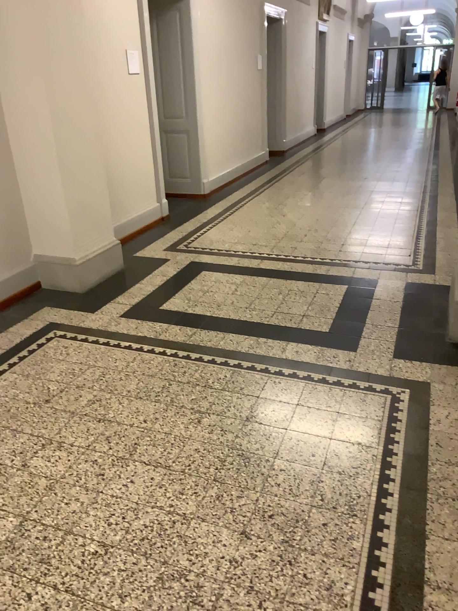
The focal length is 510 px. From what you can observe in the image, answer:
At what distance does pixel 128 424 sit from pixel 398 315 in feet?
6.38

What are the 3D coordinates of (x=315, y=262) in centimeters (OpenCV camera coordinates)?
(73, -35, 433)

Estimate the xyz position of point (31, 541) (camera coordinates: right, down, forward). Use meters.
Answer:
(-0.71, 0.85, 1.80)

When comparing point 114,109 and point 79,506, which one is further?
point 114,109

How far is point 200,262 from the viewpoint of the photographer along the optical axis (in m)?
4.42

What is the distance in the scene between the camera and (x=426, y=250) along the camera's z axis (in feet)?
14.6

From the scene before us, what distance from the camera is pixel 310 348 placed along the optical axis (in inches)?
119

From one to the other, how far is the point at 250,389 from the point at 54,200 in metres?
2.07

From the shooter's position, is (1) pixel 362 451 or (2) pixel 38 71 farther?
(2) pixel 38 71

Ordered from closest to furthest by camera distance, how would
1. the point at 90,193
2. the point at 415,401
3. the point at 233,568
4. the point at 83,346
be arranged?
the point at 233,568 → the point at 415,401 → the point at 83,346 → the point at 90,193

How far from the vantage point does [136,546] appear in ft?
5.80

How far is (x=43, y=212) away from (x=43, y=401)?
5.54 feet

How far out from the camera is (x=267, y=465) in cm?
212

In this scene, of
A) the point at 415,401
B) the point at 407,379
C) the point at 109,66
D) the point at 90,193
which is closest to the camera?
the point at 415,401

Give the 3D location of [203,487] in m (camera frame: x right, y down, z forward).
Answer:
(-0.11, 0.73, 2.02)

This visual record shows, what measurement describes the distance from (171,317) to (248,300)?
58cm

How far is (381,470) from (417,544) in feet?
1.20

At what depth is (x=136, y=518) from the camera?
6.18ft

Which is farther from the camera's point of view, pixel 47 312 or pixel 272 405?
pixel 47 312

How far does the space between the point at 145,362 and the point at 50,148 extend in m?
1.71

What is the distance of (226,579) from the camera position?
164 centimetres

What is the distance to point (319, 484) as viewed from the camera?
2.02 meters

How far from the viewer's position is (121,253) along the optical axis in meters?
4.67
